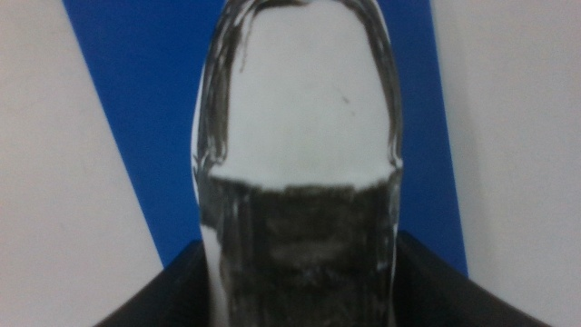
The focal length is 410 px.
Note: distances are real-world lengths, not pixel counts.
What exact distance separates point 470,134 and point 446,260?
0.05 meters

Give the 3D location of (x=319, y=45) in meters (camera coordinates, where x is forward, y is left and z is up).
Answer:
(0.086, -0.006, 0.025)

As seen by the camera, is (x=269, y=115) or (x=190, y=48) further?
(x=190, y=48)

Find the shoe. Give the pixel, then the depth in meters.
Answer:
(300, 118), 0.085 meters

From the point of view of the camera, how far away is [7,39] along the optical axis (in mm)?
123

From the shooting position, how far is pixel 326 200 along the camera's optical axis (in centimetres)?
8.5

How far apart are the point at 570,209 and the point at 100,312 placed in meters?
0.18

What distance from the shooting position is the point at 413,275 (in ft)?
0.33

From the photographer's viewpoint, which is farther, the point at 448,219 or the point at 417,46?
the point at 448,219

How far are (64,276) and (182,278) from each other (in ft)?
0.26

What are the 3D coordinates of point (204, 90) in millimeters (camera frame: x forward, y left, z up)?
(90, 19, 16)

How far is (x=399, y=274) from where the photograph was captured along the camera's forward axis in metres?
0.11

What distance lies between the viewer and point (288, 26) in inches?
3.38

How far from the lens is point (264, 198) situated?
8.4cm

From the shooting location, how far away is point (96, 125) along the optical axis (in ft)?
0.44

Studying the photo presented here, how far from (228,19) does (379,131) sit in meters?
0.04

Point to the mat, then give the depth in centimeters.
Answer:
(136,109), 13.2 centimeters

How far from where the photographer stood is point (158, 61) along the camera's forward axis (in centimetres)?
12.8

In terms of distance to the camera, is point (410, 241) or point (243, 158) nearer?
point (243, 158)
